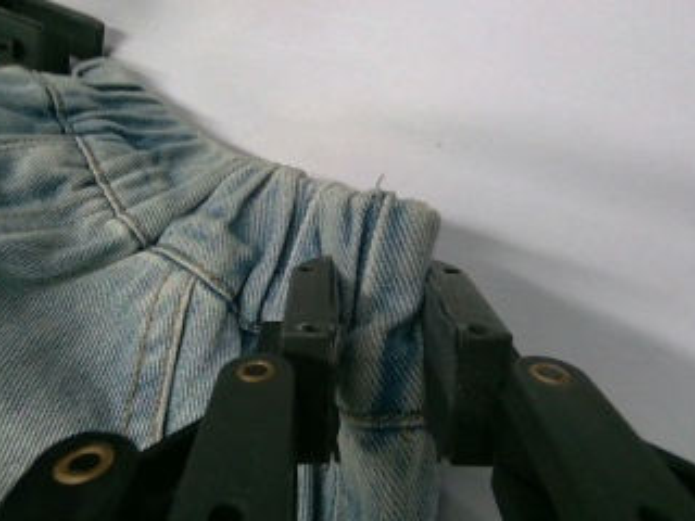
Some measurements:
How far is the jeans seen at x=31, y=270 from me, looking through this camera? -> 158 mm
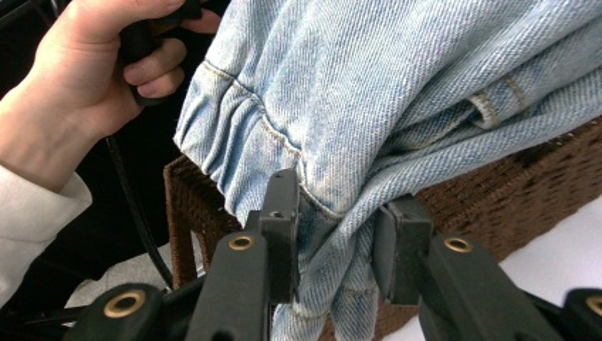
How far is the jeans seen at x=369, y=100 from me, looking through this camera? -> 83 mm
